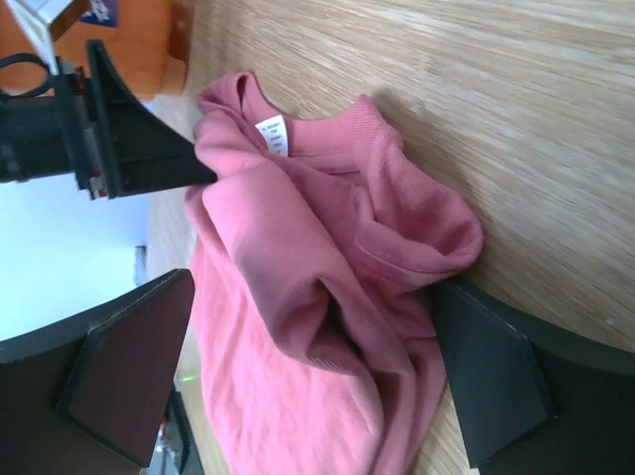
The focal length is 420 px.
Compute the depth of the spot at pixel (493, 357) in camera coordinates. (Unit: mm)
99mm
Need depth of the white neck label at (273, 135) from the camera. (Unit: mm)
227mm
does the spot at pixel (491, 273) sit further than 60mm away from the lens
yep
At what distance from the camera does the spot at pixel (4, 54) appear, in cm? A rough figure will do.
34cm
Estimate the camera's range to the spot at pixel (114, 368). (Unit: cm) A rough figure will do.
9cm
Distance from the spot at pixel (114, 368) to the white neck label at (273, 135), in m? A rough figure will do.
0.16m
